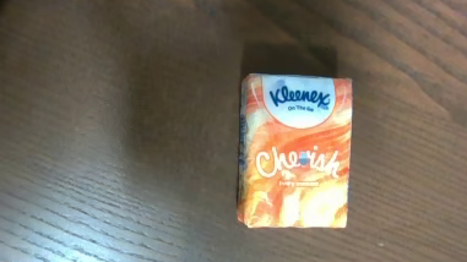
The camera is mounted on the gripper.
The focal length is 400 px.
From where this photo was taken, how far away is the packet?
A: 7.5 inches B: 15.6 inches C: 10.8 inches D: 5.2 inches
A: 7.5 inches
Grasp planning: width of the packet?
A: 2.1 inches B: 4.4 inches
A: 2.1 inches
